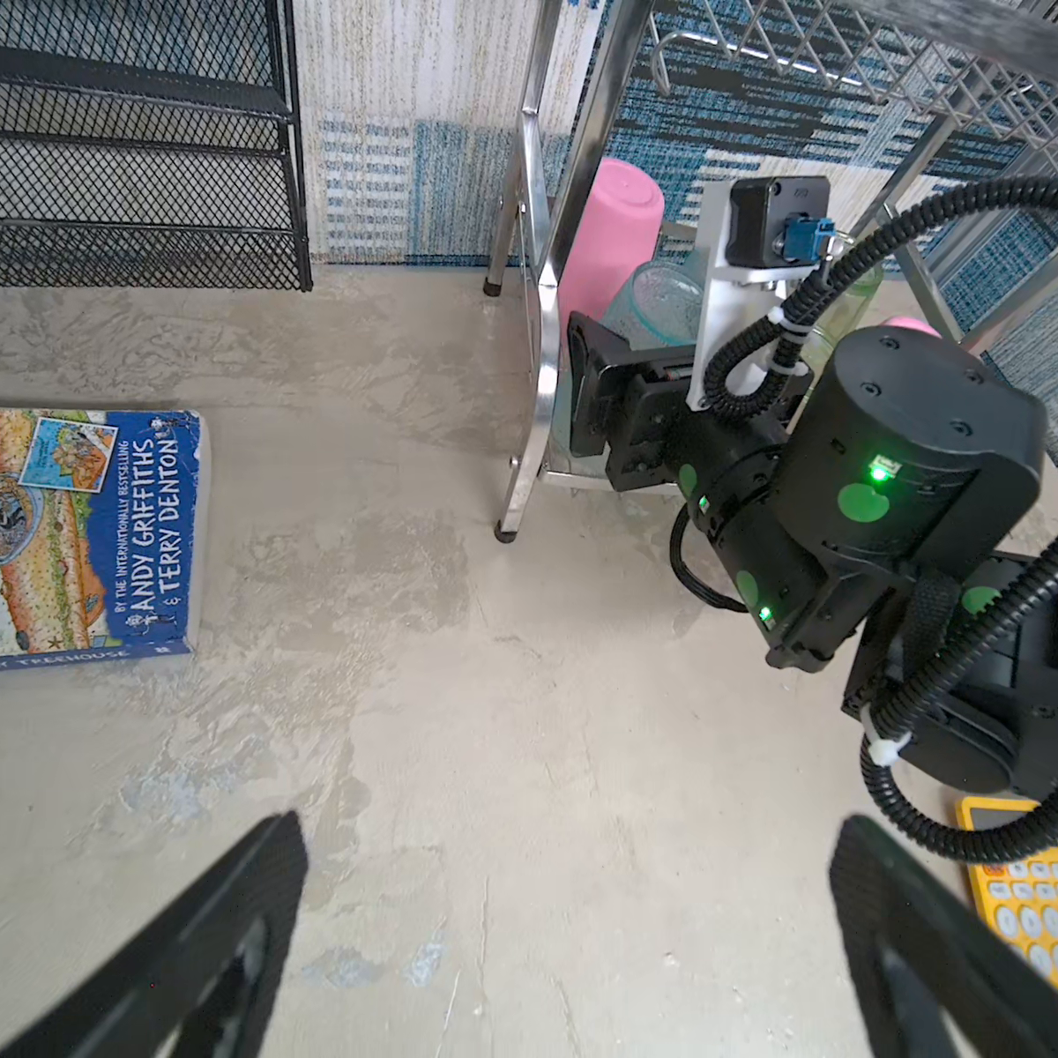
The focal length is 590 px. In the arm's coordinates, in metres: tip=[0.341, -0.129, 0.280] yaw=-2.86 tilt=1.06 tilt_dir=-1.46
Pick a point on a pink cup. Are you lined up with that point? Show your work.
Pink cup: at (613, 248)
Spot straight below the gripper: (418, 898)
Error right in the picture ≈ 0.073 m
Error up in the picture ≈ 0.335 m
Picture right, in the arm's axes = (cos(yaw), sin(yaw)) = (cos(-2.86), sin(-2.86)) = (-0.961, -0.278)
Picture up, in the arm's axes = (-sin(yaw), cos(yaw)) = (0.278, -0.961)
Move = error right × picture right + error up × picture up = 0.073 × (-0.961, -0.278) + 0.335 × (0.278, -0.961) = (0.023, -0.342) m
New position = tip + move = (0.341, -0.129) + (0.023, -0.342) = (0.364, -0.471) m
Length of the move = √(0.023² + (-0.342)²) = 0.343 m
Lined up (within 0.02 m)? 0.343 ≥ 0.02, so no
